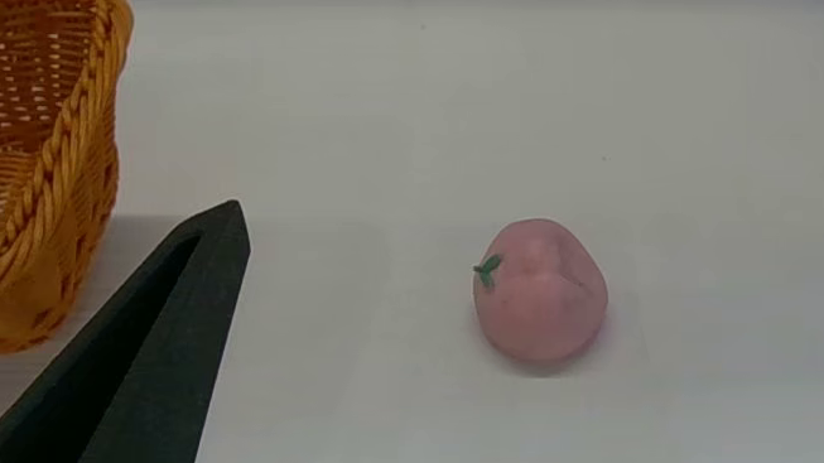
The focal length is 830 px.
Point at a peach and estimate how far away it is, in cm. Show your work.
Pixel: (540, 289)
Edges: (486, 254), (595, 341)
Apparent size = √((595 - 486)² + (341 - 254)²) = 139 px
True size ≈ 7.8 cm
Distance from the camera = focal length × true size / apparent size = 830 × 7.8 / 139 = 46.6 cm
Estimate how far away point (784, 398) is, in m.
0.446
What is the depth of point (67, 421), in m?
0.093
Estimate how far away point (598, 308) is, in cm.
45.9
